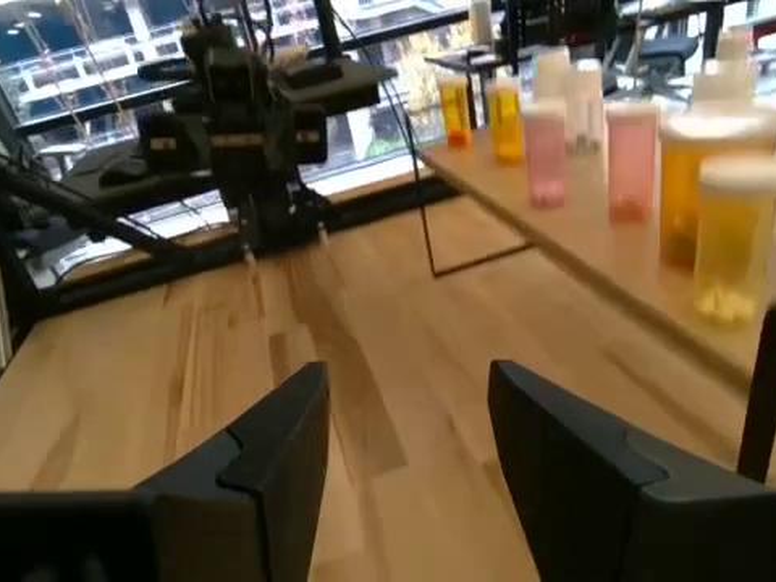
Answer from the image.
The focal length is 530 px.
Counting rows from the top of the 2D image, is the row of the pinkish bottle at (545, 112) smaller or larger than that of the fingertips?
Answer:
Smaller
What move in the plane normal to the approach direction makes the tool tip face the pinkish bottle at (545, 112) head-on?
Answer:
9.6 cm to the right; 4.6 cm up
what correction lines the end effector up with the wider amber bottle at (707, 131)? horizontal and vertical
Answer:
12.5 cm to the right; 4.2 cm up
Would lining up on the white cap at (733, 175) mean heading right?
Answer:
Yes
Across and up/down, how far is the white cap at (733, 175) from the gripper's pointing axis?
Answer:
11.7 cm to the right; 3.0 cm up
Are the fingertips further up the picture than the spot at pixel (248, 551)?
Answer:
Yes
